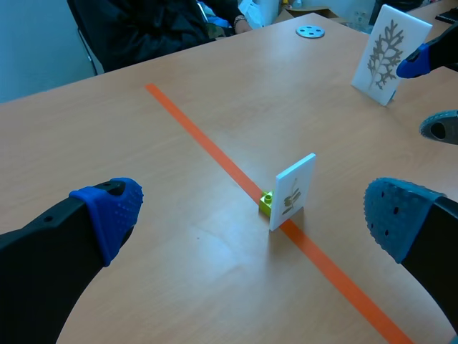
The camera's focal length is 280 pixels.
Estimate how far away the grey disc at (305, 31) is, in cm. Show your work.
Physical size ≈ 7.0 cm
Edge pixels: (295, 31), (324, 31)
Size in the image = 324 - 295 = 29 px
Depth = focal length * physical size / size in the image = 280 * 7.0 / 29 = 67.6 cm
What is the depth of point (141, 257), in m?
0.319
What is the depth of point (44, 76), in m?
0.859
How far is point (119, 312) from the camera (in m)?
0.283
